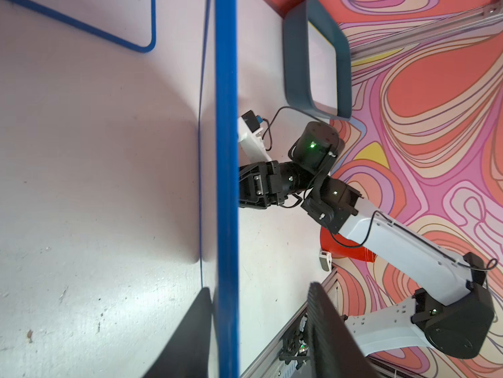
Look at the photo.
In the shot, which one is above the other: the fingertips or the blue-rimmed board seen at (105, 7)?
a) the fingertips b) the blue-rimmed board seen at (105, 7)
b) the blue-rimmed board seen at (105, 7)
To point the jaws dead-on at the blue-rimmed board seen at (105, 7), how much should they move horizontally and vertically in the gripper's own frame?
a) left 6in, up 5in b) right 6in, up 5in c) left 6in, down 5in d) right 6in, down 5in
a) left 6in, up 5in
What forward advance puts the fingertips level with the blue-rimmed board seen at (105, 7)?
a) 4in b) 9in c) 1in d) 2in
b) 9in
